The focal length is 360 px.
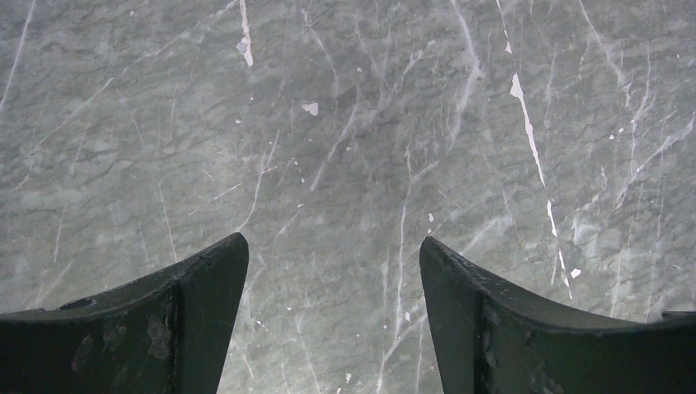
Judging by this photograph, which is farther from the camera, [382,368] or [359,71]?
[359,71]

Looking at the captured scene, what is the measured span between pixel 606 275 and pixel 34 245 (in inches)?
18.64

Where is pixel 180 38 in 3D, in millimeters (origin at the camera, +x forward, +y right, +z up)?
(306, -145, 140)

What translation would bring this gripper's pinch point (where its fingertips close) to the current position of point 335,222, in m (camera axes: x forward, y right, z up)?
(0.144, -0.004, -0.001)

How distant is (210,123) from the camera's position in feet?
0.98

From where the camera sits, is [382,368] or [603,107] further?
[603,107]

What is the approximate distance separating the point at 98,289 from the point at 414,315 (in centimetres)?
25.9

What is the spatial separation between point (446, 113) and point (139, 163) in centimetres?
26.2

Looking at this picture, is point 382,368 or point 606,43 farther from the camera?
point 606,43

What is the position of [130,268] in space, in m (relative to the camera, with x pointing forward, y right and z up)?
(0.288, -0.178, -0.056)

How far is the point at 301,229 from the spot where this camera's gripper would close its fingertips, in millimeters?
147

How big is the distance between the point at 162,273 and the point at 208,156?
0.22 metres

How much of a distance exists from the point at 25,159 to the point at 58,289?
113 millimetres

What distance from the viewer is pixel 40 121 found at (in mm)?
298

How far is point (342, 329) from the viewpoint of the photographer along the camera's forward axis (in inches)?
11.23

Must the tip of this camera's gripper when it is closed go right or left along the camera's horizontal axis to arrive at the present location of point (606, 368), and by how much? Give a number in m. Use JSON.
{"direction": "right", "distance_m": 0.041}

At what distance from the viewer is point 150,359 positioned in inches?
2.98

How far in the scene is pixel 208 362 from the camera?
108mm

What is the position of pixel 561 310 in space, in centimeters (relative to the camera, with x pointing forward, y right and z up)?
(7.5, 4.6, -2.4)

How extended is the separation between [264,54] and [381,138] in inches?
4.90

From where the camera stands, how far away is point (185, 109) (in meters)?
0.30

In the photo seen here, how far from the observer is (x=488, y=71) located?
12.09 inches

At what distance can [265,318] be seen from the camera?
285 mm

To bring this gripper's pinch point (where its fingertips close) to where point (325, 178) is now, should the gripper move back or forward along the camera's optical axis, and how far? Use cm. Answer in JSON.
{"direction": "forward", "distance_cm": 14.7}

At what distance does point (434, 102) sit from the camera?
0.30 metres
